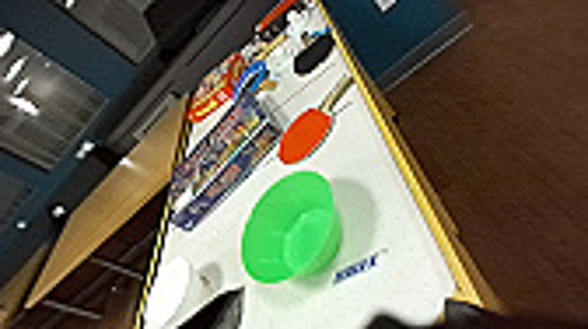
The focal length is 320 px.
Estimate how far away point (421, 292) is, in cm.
38.5
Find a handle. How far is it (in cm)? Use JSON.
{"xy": [344, 82], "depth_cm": 72.6}
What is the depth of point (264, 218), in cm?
58.9
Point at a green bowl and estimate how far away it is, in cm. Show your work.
Location: (292, 239)
Endpoints: (275, 182), (300, 273)
Size in the image = sqrt((300 - 275)^2 + (273 - 182)^2) = 94 px
Physical size: about 16.6 cm
Depth = focal length * physical size / size in the image = 320 * 16.6 / 94 = 56.5 cm
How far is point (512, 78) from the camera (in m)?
1.363
